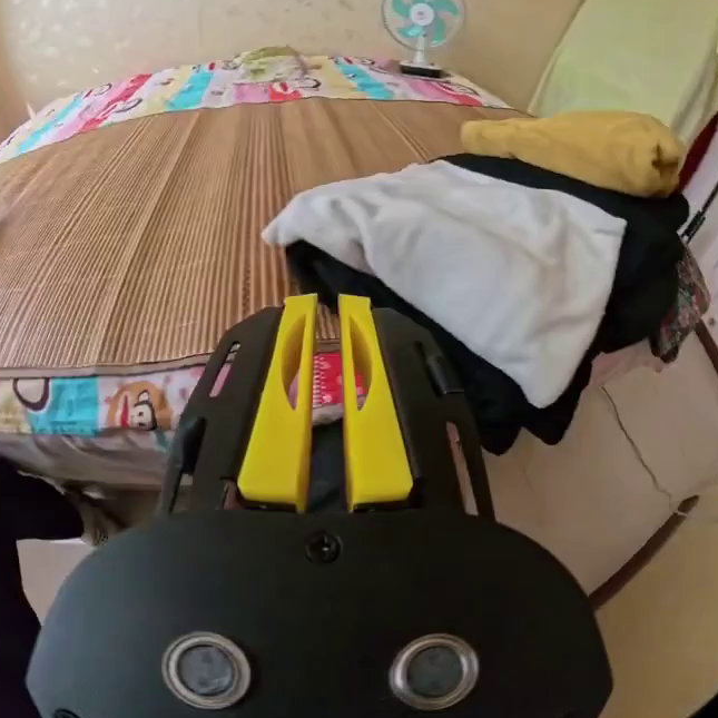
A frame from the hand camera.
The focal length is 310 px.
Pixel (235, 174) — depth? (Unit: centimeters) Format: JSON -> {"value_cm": 49}
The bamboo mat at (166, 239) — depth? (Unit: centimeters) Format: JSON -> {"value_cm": 39}
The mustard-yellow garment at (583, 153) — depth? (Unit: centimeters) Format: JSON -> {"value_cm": 29}
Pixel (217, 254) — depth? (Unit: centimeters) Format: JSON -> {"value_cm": 38}
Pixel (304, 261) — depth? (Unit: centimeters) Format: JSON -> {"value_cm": 34}
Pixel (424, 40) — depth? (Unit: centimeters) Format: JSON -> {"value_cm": 95}
